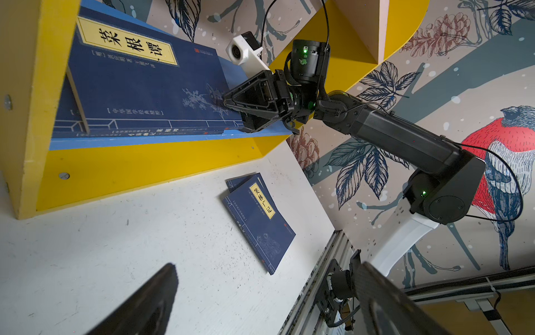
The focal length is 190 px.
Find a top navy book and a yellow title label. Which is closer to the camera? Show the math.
Top navy book: pixel (147, 79), depth ≈ 21.3 cm
Yellow title label: pixel (270, 212), depth ≈ 49.5 cm
Compare the depths: 21.3 < 49.5
Closer: top navy book
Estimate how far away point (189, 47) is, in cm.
28.5
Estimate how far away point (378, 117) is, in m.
0.324
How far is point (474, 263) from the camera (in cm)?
61.9
